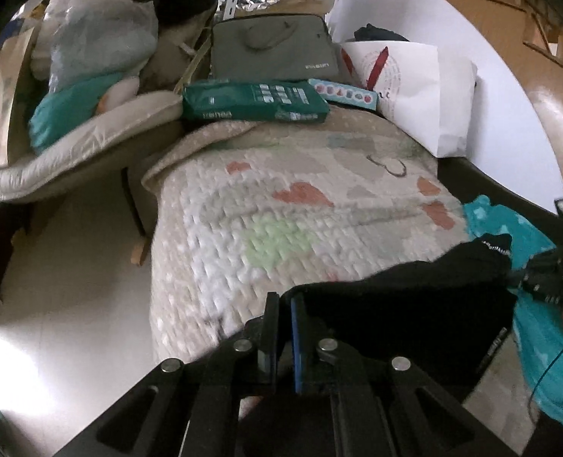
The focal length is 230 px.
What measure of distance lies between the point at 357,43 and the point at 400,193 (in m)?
0.47

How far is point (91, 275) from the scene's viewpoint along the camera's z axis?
542mm

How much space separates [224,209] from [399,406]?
317mm

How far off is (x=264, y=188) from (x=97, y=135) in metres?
0.33

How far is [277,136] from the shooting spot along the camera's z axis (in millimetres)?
515

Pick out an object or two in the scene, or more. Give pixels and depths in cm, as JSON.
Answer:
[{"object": "black pants", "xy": [411, 304], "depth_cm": 13.3}, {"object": "slim toy box", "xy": [343, 94], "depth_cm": 57.8}, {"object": "quilted bed cover", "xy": [286, 217], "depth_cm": 34.1}, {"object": "grey bag", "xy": [274, 54], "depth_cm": 57.6}, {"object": "green packet", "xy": [255, 103], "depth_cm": 44.7}, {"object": "white pillow", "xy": [430, 92], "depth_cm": 46.1}]

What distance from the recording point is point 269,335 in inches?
3.09

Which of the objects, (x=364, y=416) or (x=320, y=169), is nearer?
(x=364, y=416)

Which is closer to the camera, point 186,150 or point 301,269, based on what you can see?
point 301,269

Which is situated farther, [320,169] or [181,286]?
[320,169]

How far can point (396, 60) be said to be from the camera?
46.4 centimetres

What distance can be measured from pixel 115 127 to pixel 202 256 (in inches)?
11.61

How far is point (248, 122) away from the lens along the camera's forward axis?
1.555 feet

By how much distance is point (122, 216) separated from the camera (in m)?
0.73

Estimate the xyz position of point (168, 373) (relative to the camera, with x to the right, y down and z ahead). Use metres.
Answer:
(-0.037, 0.047, 0.059)

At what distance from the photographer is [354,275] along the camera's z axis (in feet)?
0.98

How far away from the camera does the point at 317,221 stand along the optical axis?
352mm

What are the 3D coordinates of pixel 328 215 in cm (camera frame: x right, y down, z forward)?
(7.3, -2.0, 36.1)
